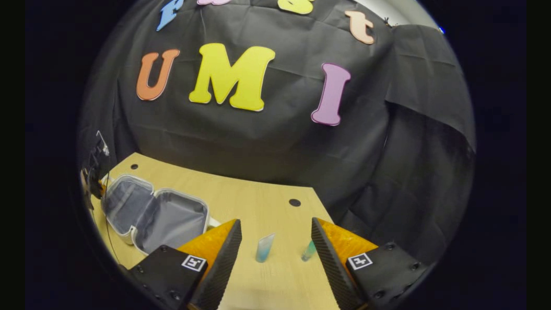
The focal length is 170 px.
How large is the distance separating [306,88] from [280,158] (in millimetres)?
414

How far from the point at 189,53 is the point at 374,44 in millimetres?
995

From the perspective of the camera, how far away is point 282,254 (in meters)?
0.469

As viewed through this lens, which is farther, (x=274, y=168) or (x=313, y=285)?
(x=274, y=168)

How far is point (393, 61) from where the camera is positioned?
71.5 cm

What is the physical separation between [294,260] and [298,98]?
0.743 m

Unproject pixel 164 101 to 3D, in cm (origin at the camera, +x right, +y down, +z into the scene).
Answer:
(-57.1, -31.8, 71.0)

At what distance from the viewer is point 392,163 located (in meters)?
0.875

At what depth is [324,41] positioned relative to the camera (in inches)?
25.52

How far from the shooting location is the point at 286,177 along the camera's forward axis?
912 millimetres

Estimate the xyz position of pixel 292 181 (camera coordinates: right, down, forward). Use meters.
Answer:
(0.093, 0.160, 0.925)

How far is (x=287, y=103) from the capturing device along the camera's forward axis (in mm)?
760

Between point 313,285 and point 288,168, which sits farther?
point 288,168

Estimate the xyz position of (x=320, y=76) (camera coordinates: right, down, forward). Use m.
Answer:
(0.218, -0.426, 0.724)

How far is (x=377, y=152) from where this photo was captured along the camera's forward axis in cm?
94.4

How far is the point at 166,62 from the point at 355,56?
38.64 inches

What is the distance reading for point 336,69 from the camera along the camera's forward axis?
2.311 feet

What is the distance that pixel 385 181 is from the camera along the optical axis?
0.910 meters

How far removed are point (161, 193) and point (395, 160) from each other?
3.892 ft

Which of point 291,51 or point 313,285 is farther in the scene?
point 291,51

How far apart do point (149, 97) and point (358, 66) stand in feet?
3.711
